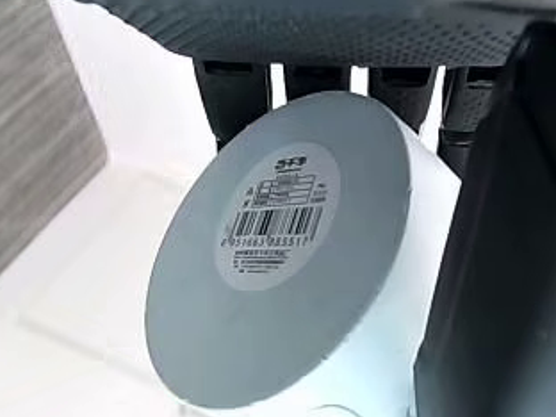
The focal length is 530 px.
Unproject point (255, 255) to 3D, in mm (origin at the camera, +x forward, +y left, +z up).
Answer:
(100, 4, -9)

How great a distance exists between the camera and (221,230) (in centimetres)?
11.3

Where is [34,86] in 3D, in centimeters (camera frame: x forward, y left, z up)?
(108.4, 44.3, 22.5)

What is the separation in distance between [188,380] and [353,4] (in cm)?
7.0

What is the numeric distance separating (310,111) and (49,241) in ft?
3.96

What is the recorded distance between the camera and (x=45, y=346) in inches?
42.29

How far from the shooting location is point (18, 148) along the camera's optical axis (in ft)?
3.62

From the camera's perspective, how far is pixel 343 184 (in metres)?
0.09

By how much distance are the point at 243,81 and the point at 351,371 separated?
0.07 metres

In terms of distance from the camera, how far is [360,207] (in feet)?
0.29

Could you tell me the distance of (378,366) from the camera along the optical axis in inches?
3.03

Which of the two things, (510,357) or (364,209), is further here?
(364,209)

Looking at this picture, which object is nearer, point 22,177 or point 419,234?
point 419,234

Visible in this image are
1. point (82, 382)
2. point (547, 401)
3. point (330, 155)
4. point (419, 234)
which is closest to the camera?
point (547, 401)

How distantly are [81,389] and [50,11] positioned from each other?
688 mm

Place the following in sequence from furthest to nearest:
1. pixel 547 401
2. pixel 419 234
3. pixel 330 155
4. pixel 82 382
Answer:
pixel 82 382 > pixel 330 155 > pixel 419 234 > pixel 547 401

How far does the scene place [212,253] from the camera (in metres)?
0.11

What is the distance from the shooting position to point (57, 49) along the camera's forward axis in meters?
1.10

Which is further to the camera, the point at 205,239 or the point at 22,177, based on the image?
the point at 22,177

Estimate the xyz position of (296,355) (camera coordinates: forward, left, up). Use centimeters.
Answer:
(8.0, -0.3, -2.2)

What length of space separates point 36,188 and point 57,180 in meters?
0.06

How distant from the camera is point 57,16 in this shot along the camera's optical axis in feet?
3.50

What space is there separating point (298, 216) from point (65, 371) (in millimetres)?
1065
